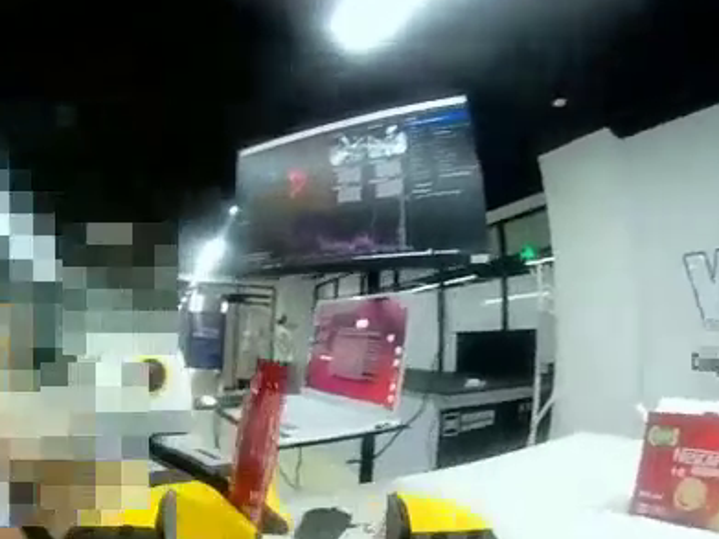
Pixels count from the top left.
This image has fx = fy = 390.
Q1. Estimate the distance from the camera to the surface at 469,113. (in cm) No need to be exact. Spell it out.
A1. Seventy-four centimetres

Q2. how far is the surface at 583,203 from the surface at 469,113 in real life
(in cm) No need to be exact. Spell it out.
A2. Two hundred thirty-two centimetres

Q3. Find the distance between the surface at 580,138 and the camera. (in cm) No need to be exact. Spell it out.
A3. Two hundred fifty-eight centimetres

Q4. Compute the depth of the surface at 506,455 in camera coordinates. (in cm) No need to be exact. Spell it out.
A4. Eighty-six centimetres

